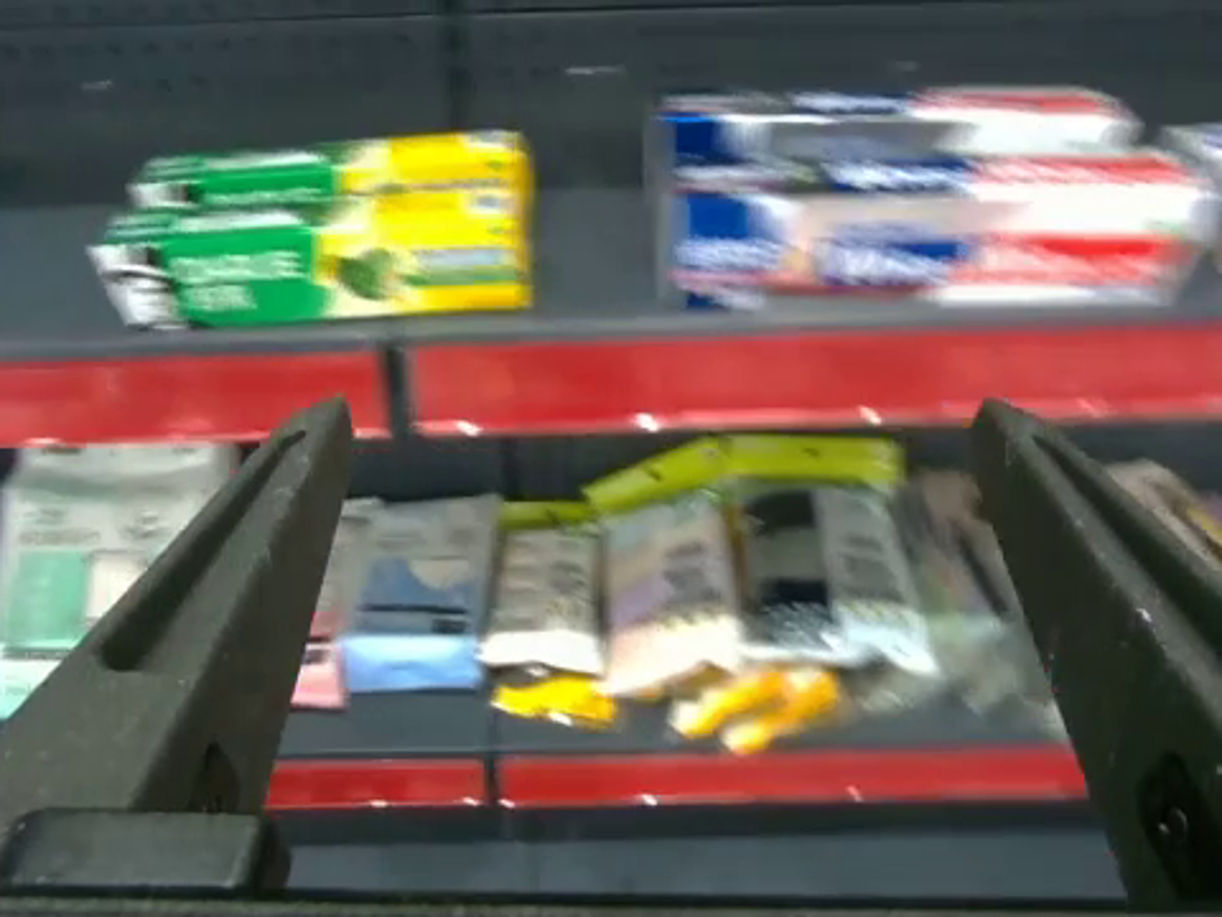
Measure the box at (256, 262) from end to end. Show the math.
True span ~ 18.9 cm
Edge pixels: (101, 272), (526, 247)
Apparent span = sqrt((526 - 101)**2 + (272 - 247)**2) = 426 px
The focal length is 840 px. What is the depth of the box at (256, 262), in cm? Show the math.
Distance = focal length * true span / apparent span = 840 * 18.9 / 426 = 37.3 cm
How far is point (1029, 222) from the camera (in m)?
0.357
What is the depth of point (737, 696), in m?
0.640
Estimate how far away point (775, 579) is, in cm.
65.7
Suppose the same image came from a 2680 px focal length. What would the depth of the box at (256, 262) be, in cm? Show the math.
Distance = focal length * true span / apparent span = 2680 * 18.9 / 426 = 118.9 cm
